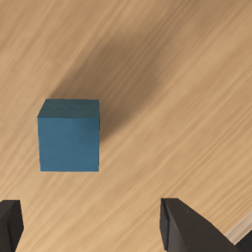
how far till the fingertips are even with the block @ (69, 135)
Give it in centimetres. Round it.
Roughly 3 centimeters
